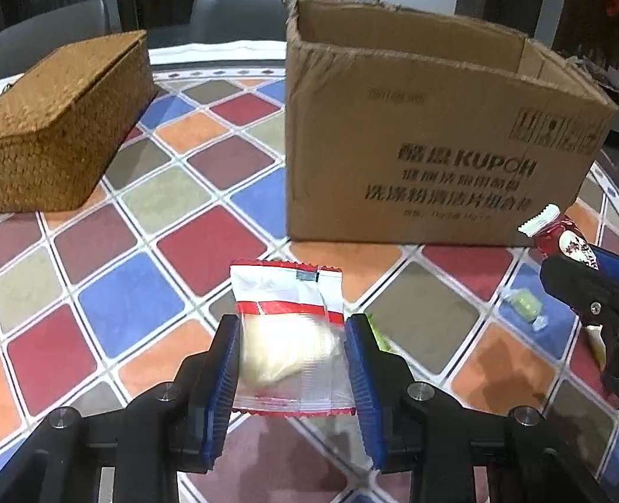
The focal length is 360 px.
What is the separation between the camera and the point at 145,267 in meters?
0.253

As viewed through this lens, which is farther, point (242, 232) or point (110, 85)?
point (110, 85)

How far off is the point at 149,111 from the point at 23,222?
215mm

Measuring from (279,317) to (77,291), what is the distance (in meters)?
0.202

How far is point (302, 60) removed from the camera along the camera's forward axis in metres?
0.162

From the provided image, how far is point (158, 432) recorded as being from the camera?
0.210 feet

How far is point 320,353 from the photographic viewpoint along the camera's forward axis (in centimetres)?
11.2

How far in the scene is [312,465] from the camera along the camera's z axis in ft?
0.574

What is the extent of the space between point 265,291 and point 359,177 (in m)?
0.121

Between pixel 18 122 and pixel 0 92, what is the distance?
0.539m

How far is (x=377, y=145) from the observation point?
0.202m

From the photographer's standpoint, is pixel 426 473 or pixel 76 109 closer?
pixel 426 473

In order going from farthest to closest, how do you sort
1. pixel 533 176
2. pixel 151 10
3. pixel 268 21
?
pixel 151 10 > pixel 268 21 > pixel 533 176

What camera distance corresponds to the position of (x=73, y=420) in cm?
6.3

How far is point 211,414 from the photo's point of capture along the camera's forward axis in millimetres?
74

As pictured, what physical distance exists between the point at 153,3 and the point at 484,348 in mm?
3613

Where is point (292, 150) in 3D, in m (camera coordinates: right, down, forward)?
(-0.010, -0.059, 0.207)

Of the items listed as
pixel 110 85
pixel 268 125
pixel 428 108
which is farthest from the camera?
pixel 268 125

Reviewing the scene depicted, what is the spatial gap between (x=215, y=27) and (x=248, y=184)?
1.496ft

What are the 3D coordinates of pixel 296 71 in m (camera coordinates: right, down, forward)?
(-0.006, -0.092, 0.168)

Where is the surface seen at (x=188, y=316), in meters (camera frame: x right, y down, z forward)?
(-0.081, 0.044, 0.230)

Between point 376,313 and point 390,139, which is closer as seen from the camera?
point 390,139

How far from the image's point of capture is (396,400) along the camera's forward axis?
81mm
